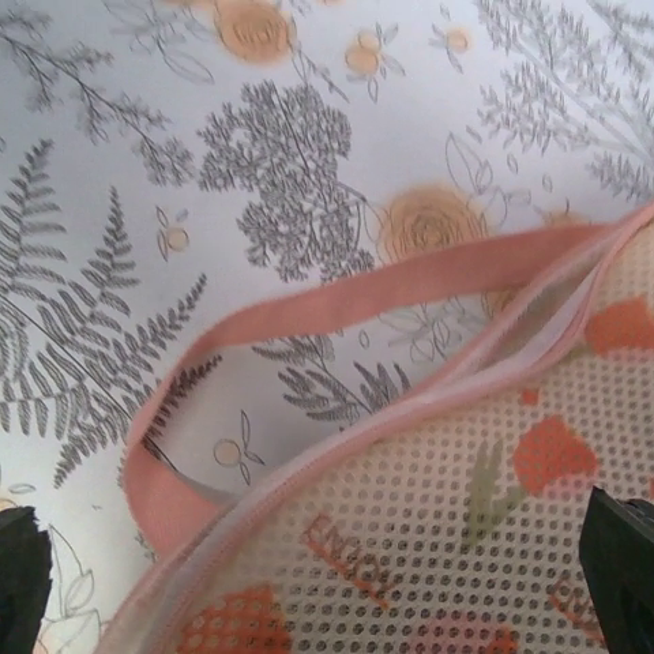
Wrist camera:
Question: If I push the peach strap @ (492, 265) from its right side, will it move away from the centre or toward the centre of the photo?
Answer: toward the centre

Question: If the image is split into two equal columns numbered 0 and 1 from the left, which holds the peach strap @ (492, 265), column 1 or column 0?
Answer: column 1

